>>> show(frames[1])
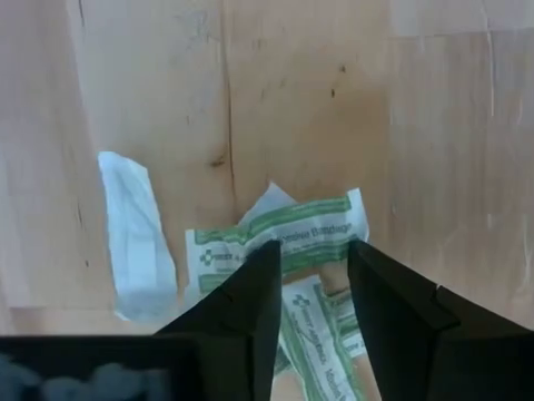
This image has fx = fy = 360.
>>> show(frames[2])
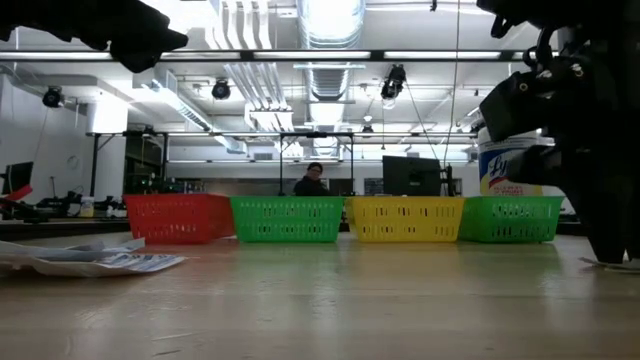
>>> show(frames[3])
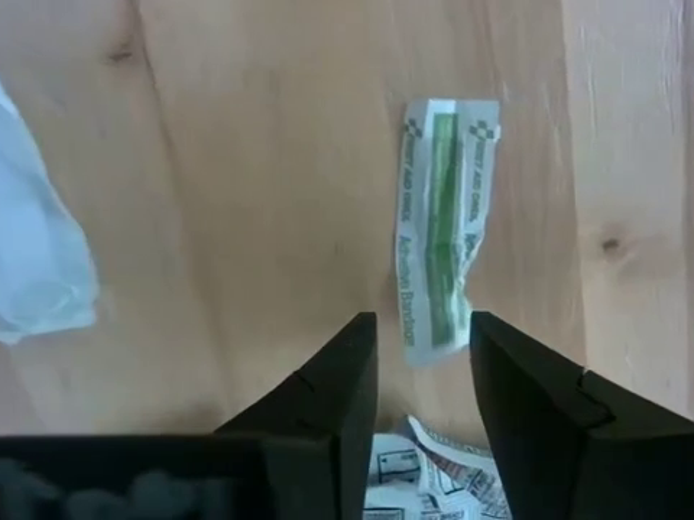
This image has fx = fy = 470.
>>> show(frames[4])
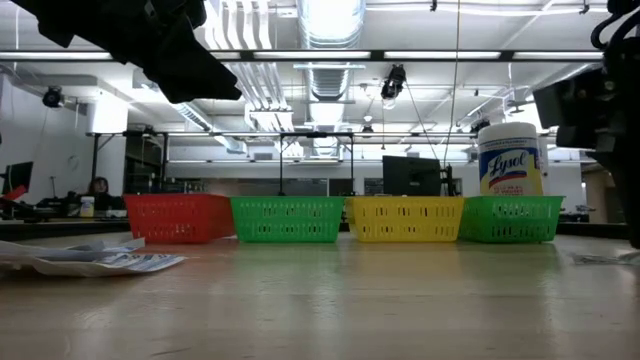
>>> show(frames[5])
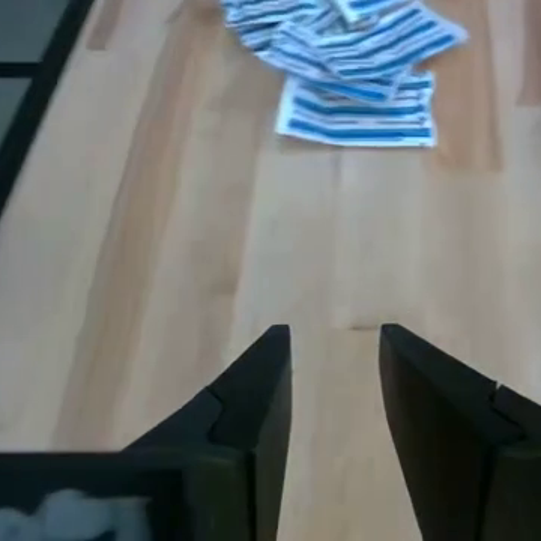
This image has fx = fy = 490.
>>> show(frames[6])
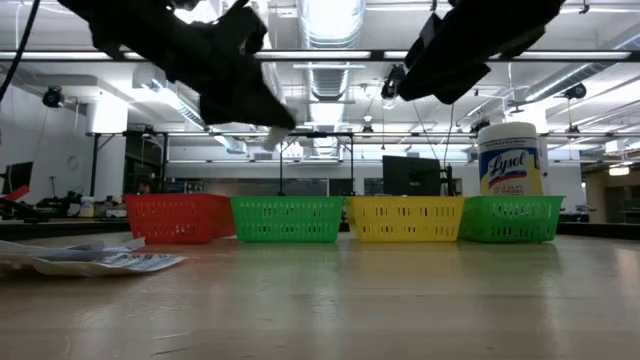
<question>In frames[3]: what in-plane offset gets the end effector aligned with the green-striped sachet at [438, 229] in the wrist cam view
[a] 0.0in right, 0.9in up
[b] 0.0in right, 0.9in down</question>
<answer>a</answer>
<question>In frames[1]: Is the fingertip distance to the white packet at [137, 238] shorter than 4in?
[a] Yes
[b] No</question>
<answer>a</answer>
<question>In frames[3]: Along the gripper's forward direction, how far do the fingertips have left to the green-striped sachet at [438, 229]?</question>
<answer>0.4in</answer>
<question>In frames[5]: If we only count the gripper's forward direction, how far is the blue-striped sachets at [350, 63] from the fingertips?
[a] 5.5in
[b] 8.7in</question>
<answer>b</answer>
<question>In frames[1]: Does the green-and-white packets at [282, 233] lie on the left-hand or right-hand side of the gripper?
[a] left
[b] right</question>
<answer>a</answer>
